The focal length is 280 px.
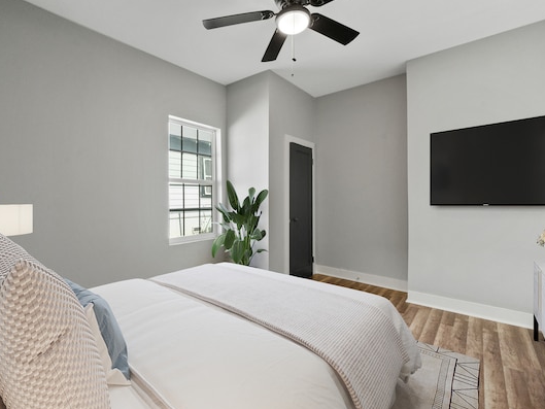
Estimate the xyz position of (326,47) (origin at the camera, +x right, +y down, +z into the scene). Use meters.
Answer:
(0.56, -1.67, 2.98)

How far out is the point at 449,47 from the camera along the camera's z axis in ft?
9.99

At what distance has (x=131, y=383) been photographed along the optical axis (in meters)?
0.89

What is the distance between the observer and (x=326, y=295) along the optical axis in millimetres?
1646

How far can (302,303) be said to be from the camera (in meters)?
1.53

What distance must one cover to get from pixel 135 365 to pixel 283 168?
3099 millimetres

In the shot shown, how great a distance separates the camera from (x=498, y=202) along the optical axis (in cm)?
287

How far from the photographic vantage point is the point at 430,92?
3183 mm

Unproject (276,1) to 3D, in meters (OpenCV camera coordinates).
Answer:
(0.02, -1.38, 1.86)

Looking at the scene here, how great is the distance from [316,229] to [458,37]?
2.91 meters

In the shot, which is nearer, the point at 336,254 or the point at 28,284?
the point at 28,284

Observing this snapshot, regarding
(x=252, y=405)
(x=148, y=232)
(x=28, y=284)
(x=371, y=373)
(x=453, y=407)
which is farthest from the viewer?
(x=148, y=232)

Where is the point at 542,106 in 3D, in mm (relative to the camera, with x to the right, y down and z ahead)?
(2419, -892, 2691)

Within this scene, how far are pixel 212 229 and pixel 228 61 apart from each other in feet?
7.08

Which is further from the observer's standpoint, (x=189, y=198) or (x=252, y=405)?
(x=189, y=198)

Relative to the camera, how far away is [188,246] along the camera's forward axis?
3.47 m

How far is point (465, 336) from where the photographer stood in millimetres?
2617

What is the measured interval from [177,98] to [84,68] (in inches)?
39.8

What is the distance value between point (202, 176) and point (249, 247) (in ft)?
3.84

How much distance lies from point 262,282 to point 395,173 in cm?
278

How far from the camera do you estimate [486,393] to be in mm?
1883

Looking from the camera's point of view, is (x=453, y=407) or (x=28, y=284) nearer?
(x=28, y=284)

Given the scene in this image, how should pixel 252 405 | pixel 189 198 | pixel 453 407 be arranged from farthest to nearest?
pixel 189 198
pixel 453 407
pixel 252 405
